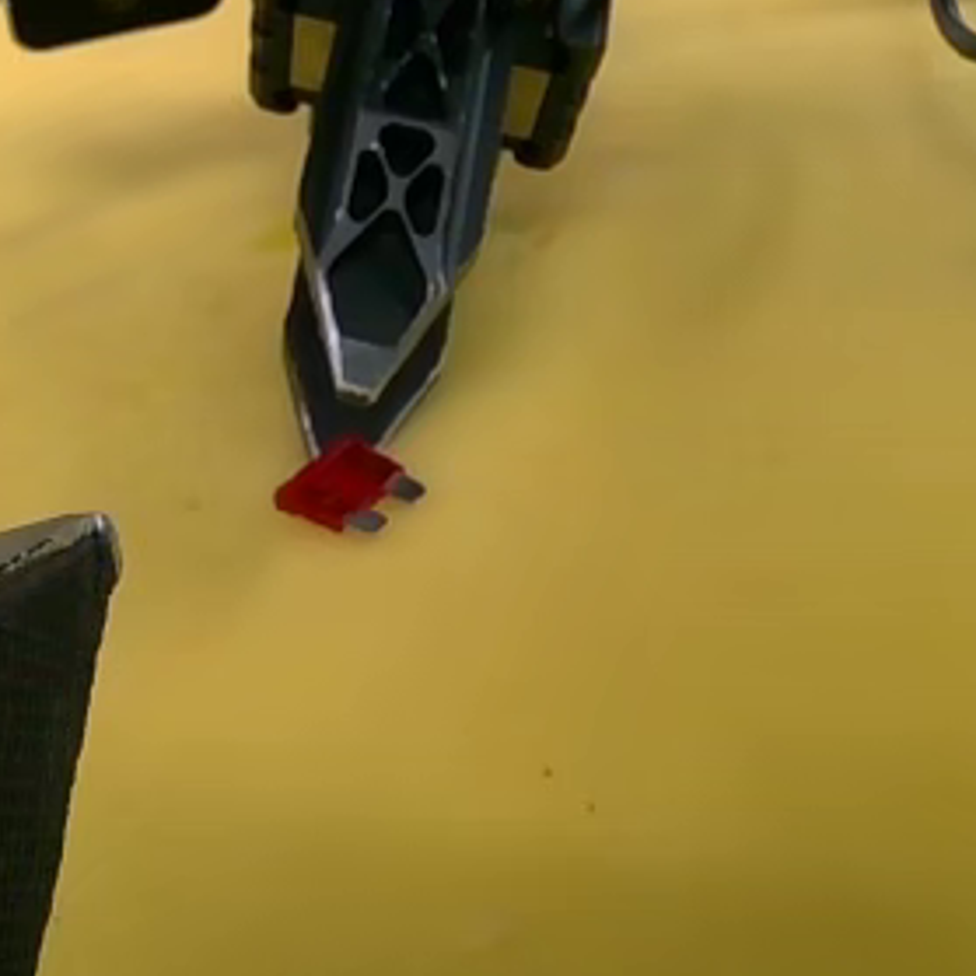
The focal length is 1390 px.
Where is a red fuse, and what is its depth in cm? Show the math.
Pixel: (334, 491)
Edges: (316, 519), (389, 459)
Size in pixels = √((389 − 316)² + (519 − 459)²) = 94 px
Actual size ≈ 1.6 cm
Distance = focal length × actual size / size in pixels = 1390 × 1.6 / 94 = 23.7 cm
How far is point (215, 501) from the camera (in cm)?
22.4
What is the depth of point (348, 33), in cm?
23.0
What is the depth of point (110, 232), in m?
0.30
